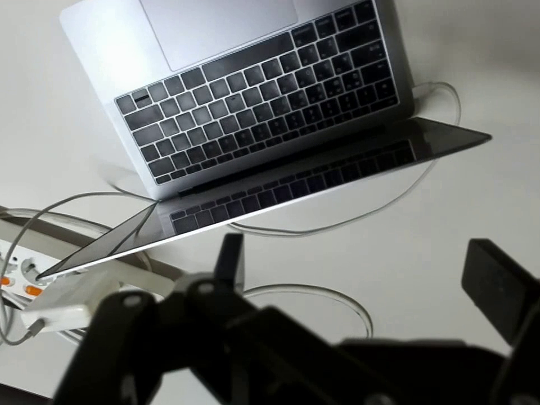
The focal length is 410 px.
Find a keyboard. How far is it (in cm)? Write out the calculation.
Location: (306, 80)
Edge pixels: (137, 144), (384, 50)
Size in the image = sqrt((384 - 137)^2 + (144 - 50)^2) = 264 px
Real size: about 27.6 cm
Depth = focal length * real size / size in the image = 410 * 27.6 / 264 = 42.9 cm
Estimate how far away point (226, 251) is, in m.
0.139
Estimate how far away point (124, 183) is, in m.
0.480
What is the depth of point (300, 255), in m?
0.507
